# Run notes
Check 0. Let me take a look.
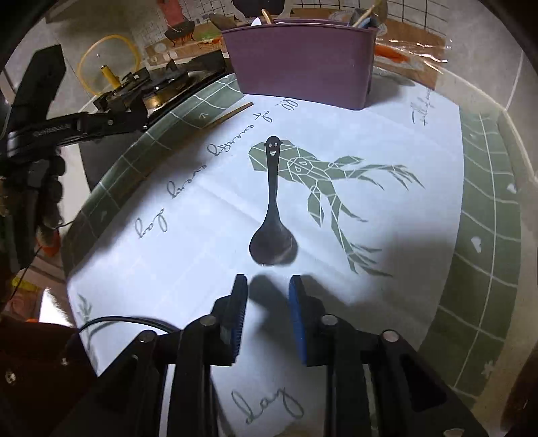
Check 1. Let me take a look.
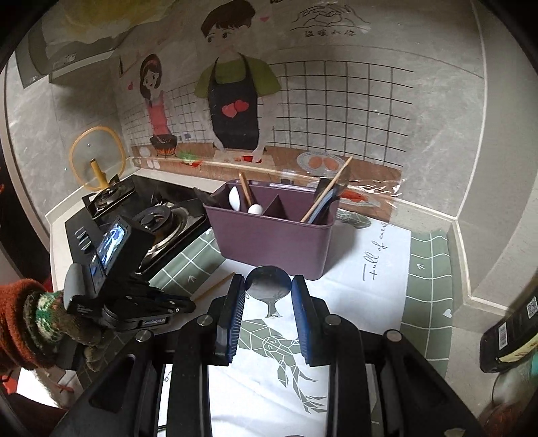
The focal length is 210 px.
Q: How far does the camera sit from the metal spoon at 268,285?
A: 0.123 metres
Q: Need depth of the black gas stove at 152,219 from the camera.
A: 0.406 metres
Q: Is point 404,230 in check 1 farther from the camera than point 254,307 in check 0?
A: Yep
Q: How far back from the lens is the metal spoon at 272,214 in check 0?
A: 0.154 metres
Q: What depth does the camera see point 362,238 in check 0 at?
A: 0.135 metres
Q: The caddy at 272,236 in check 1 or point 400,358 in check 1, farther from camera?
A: The caddy at 272,236 in check 1
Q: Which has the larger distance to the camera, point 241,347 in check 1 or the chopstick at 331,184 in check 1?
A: The chopstick at 331,184 in check 1
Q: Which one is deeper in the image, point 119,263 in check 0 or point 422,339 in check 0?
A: Point 119,263 in check 0
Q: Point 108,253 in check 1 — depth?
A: 0.156 metres
